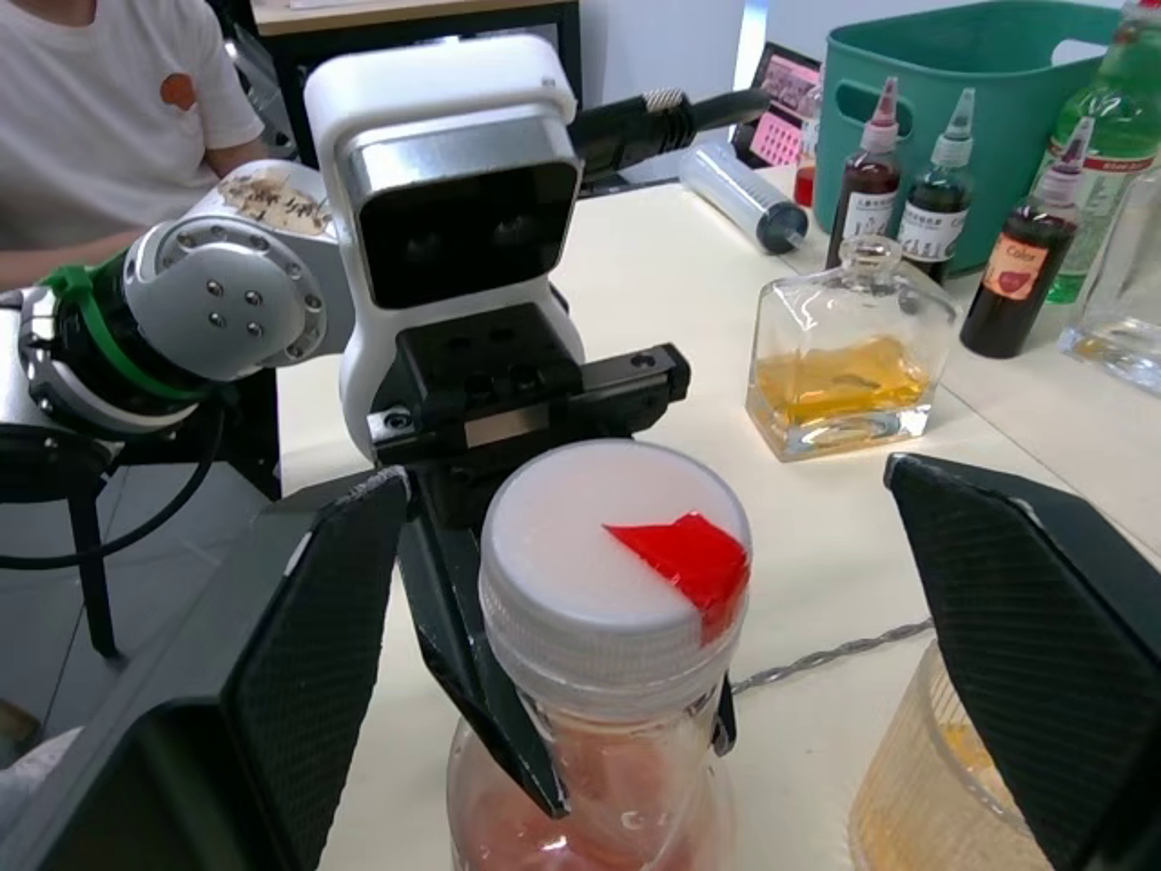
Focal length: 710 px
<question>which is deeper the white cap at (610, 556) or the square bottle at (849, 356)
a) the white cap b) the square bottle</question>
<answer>b</answer>
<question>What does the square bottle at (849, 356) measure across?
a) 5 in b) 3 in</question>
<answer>a</answer>
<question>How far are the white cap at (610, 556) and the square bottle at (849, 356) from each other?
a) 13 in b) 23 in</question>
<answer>a</answer>
